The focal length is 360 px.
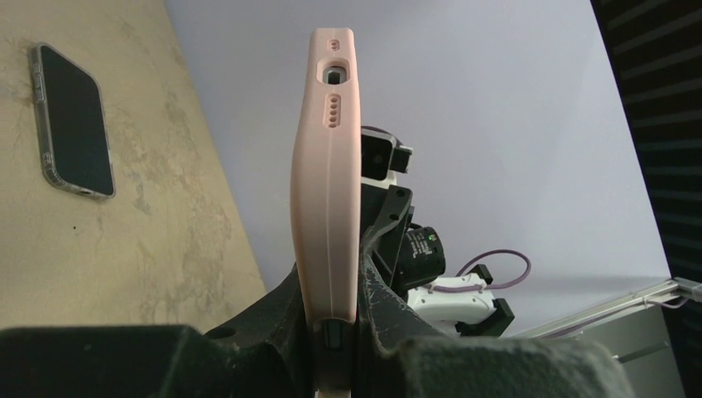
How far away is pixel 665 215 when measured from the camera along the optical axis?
2.230m

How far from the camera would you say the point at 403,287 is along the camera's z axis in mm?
380

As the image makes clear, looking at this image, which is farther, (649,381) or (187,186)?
(649,381)

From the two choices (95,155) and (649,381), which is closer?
(95,155)

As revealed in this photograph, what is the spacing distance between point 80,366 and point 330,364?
0.068 metres

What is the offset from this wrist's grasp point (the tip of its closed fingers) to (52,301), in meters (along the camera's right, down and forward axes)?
(-0.225, 0.051, 0.122)

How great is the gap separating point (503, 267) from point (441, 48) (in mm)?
526

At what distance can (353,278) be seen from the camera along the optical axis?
0.250ft

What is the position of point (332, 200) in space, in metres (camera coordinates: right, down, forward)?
(-0.004, 0.000, 0.066)

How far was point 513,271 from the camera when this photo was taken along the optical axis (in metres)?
0.839

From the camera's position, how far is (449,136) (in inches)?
32.07

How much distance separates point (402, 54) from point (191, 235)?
1.929 feet

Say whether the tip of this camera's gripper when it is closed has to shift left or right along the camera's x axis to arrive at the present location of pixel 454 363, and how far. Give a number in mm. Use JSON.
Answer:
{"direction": "right", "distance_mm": 16}

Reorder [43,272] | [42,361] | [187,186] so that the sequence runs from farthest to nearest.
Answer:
[187,186], [43,272], [42,361]

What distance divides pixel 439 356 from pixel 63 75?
45.9cm

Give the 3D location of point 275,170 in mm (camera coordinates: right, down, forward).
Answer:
(-184, -73, 811)

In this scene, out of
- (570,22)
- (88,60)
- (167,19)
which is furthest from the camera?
(570,22)

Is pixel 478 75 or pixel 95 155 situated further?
pixel 478 75

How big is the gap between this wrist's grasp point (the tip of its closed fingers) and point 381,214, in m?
0.141

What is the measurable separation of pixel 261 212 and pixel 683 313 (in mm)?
3035

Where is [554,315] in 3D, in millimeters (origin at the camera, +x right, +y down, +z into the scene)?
(476, 271, 848)

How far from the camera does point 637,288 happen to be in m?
0.848

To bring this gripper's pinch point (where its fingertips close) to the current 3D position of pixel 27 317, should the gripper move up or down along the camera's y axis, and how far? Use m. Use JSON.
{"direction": "down", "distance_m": 0.056}

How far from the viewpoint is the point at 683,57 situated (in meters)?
1.851

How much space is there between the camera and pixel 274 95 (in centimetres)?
80.2

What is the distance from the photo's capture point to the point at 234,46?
79.5 centimetres
